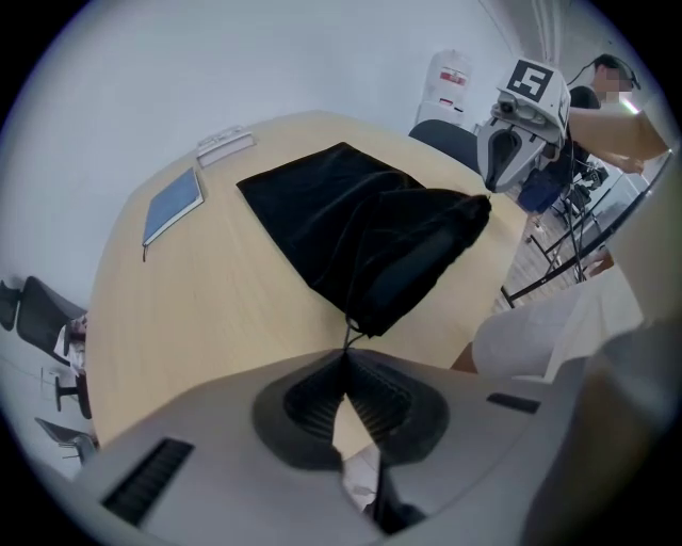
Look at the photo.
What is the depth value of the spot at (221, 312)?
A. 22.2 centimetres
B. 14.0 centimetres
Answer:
B
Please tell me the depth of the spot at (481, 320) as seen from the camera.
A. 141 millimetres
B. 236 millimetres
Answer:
A
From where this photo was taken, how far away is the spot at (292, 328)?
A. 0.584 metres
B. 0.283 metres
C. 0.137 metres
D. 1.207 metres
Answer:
C
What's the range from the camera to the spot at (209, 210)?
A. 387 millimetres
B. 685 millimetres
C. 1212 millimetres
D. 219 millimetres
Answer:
D
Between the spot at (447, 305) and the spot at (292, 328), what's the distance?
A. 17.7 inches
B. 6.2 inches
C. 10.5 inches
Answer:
B
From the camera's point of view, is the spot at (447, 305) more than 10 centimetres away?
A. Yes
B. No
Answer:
A
